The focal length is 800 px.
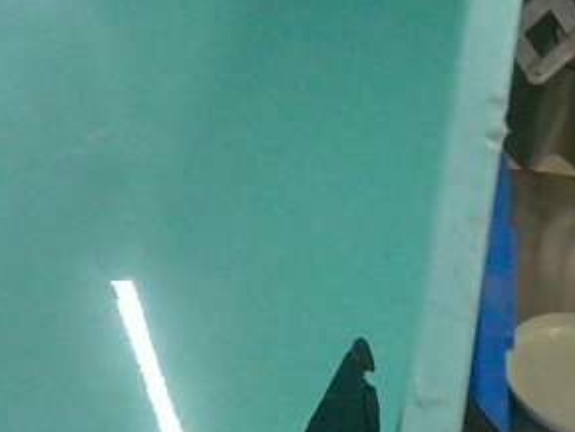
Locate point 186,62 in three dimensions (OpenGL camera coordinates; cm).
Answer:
(-2.1, 3.2, -16.7)

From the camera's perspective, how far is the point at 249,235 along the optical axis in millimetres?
158

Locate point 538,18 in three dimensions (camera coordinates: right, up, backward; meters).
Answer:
(0.412, 0.325, -1.290)

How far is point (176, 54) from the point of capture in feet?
0.551

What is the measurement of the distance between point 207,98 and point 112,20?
29mm

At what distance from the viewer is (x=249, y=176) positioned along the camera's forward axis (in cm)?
15.9

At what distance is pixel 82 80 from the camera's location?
17.2 cm

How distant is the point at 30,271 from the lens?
177mm

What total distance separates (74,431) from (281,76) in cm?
8.5

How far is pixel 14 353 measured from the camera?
176 mm

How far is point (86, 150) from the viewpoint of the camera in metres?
0.171

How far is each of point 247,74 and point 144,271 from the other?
4.6 centimetres

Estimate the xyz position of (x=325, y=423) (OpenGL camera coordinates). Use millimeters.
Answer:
(4, -21, -83)

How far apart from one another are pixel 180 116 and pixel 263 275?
0.124ft

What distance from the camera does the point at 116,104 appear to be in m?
0.169

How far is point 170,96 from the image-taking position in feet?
0.547
